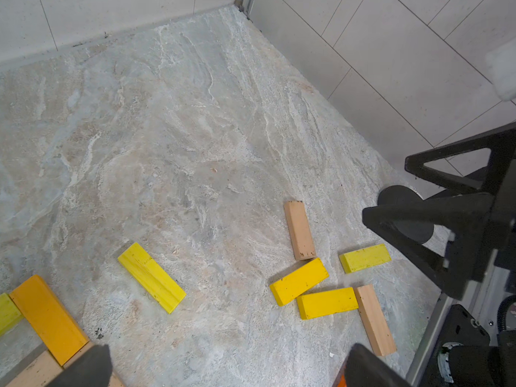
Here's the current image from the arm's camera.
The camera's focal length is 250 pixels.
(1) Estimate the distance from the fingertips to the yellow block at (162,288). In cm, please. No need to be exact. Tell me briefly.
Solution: approx 22 centimetres
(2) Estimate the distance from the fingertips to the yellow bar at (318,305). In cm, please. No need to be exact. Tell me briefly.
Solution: approx 29 centimetres
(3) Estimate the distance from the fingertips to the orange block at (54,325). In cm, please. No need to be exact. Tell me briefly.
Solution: approx 24 centimetres
